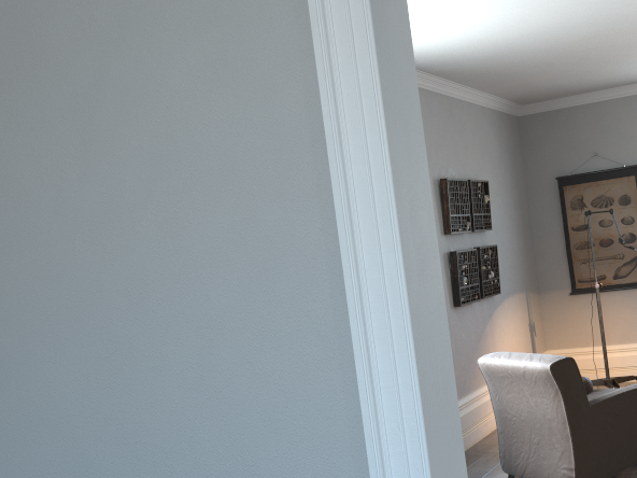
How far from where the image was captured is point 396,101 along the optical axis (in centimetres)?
214

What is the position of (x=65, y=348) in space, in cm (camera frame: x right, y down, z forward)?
(-66, 29, 252)

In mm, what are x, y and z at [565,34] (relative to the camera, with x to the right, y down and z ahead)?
(1602, -1320, 6192)

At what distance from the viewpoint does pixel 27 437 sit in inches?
102

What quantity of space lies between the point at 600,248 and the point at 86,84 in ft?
23.7

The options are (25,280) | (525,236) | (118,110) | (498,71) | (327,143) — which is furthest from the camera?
(525,236)

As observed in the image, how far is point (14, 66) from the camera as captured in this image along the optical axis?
2563 millimetres

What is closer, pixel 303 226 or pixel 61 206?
pixel 303 226

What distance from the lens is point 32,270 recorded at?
2.56 meters

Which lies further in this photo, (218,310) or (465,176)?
(465,176)

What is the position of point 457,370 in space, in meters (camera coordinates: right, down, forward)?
(1.03, 0.97, 6.96)

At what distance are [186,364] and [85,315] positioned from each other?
0.33 m

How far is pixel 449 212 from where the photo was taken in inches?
277

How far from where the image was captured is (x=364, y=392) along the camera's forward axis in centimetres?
208

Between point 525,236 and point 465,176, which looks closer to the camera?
point 465,176

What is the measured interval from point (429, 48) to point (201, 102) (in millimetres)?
4050

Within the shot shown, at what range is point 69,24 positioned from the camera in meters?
2.47

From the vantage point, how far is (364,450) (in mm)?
2129

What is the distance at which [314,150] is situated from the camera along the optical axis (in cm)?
216

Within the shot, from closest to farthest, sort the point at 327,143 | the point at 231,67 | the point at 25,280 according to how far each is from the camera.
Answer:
the point at 327,143 → the point at 231,67 → the point at 25,280

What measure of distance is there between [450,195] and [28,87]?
4.85 meters

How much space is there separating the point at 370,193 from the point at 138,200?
25.2 inches

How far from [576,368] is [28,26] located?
142 inches
